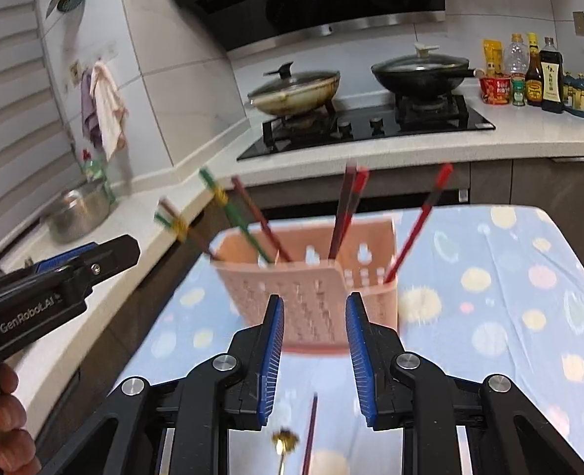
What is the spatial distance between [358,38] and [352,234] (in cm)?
104.7

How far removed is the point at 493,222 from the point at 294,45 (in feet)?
3.419

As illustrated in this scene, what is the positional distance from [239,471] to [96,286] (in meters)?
0.436

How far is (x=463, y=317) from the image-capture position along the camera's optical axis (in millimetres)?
327

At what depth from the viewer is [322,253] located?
0.336 m

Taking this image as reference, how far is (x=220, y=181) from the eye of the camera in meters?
0.833

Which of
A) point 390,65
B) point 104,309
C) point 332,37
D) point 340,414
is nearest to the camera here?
point 340,414

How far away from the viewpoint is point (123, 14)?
599 mm

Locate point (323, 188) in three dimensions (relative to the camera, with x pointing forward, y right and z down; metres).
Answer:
(0.776, 0.080, -0.126)

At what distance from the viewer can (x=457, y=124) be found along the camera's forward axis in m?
0.716

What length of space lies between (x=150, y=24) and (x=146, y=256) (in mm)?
718

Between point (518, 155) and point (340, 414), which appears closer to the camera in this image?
point (340, 414)

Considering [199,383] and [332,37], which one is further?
[332,37]

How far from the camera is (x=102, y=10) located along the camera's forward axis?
0.593 meters

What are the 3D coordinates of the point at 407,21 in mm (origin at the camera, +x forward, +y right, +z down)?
(868, 414, -801)

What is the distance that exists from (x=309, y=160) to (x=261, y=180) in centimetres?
14.1

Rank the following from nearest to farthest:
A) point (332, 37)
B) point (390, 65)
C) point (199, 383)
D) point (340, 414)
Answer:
1. point (199, 383)
2. point (340, 414)
3. point (390, 65)
4. point (332, 37)

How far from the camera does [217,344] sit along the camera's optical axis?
1.315 ft

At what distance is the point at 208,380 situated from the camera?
0.073 metres

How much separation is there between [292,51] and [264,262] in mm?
1071

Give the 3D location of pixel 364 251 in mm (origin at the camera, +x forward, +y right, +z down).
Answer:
(326, 79, 15)

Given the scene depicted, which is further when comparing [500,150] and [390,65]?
[390,65]

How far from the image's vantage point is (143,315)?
22.29 inches
